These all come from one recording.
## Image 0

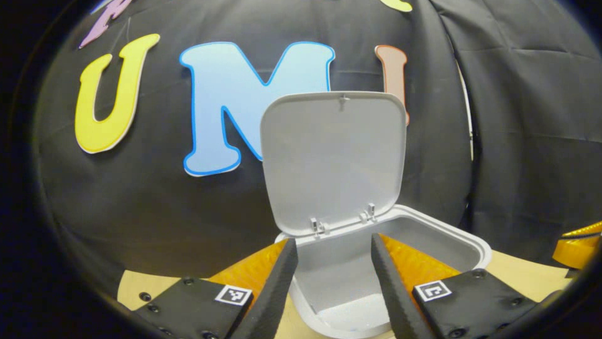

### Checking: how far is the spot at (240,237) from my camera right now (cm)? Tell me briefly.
I'd say 40.5 cm.

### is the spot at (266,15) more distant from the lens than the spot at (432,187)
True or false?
false

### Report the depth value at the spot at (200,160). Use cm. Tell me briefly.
Around 36.9 cm.

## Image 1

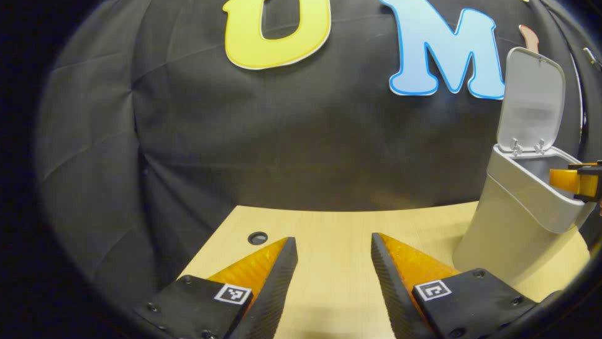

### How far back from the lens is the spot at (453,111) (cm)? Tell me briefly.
35.9 cm or so.

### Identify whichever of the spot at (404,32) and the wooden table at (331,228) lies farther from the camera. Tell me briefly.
The wooden table at (331,228) is further.

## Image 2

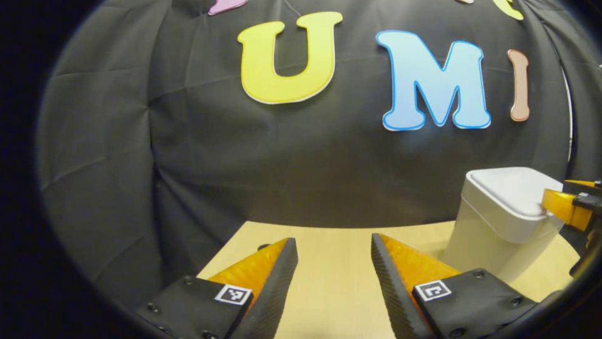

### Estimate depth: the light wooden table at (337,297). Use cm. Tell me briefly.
It's roughly 37.7 cm from the lens.

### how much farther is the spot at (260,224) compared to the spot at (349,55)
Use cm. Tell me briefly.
The spot at (260,224) is farther by 29.0 cm.

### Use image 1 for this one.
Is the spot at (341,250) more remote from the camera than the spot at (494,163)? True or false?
true

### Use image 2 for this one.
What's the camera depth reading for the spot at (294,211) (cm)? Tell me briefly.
Roughly 65.6 cm from the viewpoint.

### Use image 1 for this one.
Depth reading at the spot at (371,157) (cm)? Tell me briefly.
It's roughly 46.8 cm from the lens.

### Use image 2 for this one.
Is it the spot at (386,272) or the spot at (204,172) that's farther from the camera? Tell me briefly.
The spot at (204,172) is the farther one.

